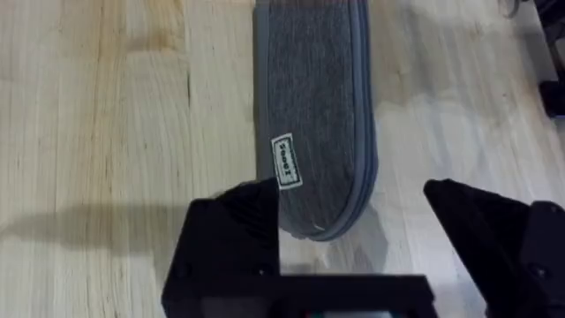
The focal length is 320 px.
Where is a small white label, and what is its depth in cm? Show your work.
Position in the image: (286, 162)
Edge pixels: (279, 136), (291, 188)
Size in pixels = √((291 − 279)² + (188 − 136)²) = 53 px
Real size ≈ 3.8 cm
Depth = focal length × real size ÷ size in pixels = 320 × 3.8 ÷ 53 = 22.9 cm
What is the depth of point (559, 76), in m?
0.404
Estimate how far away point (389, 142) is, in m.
0.307
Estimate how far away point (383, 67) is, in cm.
32.6
